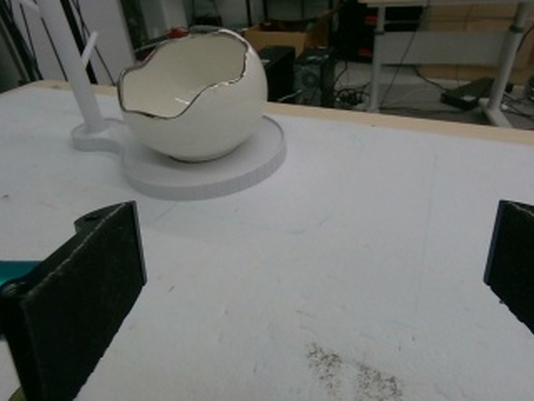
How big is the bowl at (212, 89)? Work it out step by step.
Actual size: about 12.5 cm
Opposite edges: (124, 116), (265, 81)
Size in pixels = sqrt((265 - 124)^2 + (116 - 81)^2) = 145 px
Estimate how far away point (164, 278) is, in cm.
24.5
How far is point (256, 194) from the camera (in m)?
0.318
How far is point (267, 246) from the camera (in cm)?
26.4
